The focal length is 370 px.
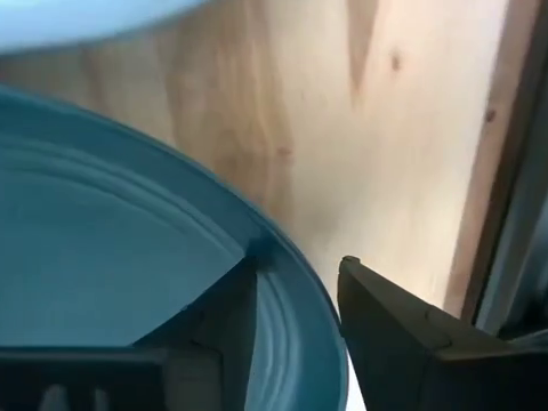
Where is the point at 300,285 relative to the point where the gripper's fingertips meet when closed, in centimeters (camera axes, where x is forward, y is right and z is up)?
(0.0, 0.1, -0.5)

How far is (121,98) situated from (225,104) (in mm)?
25

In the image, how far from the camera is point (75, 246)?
10.2 centimetres

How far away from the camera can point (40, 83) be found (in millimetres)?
85

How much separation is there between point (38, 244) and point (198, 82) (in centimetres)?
6.3

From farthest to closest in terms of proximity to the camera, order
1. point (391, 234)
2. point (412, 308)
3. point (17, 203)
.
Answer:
point (391, 234), point (17, 203), point (412, 308)

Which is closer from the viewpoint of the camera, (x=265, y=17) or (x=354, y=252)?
(x=265, y=17)

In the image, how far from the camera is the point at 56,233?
3.91 inches

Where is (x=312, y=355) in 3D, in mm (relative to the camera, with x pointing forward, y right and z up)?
(120, 12, -49)

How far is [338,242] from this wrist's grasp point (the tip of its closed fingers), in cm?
1.7

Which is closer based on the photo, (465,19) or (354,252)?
(465,19)

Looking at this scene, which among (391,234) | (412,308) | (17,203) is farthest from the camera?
(391,234)

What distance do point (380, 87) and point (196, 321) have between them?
2.85 inches

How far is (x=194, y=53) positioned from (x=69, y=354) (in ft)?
0.24

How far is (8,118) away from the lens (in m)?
0.08

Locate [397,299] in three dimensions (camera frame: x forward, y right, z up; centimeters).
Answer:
(7.7, 2.6, -2.0)

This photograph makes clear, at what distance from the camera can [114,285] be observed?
108 mm

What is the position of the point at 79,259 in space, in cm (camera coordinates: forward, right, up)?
(10.4, -5.6, -1.6)

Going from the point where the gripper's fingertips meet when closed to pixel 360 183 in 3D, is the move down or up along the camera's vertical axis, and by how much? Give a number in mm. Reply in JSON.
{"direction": "up", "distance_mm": 25}

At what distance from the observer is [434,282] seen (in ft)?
0.43

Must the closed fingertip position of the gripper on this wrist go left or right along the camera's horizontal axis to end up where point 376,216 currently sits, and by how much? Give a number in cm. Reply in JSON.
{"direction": "right", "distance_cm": 2.4}

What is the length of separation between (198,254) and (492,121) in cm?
9.0

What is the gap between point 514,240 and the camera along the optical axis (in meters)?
0.11

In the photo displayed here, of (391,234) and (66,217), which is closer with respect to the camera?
(66,217)

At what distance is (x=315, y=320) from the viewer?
4.51 inches

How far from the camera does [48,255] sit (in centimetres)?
10.2

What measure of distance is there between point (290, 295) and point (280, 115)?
5.3 centimetres
